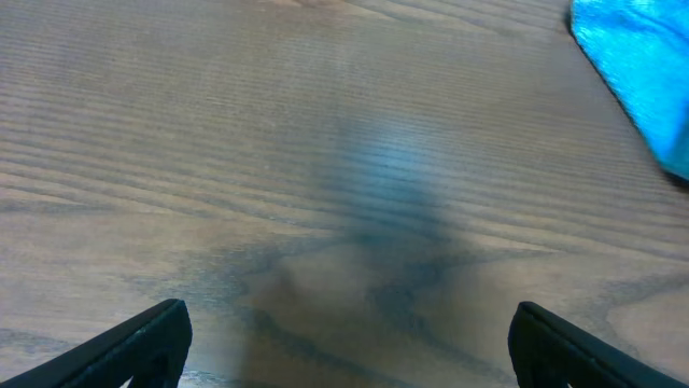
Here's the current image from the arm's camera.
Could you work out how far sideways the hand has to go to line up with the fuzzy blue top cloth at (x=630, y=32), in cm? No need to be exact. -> 24 centimeters to the right
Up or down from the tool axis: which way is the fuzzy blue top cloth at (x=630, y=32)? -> up
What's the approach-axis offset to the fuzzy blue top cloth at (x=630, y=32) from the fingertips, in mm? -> 250 millimeters
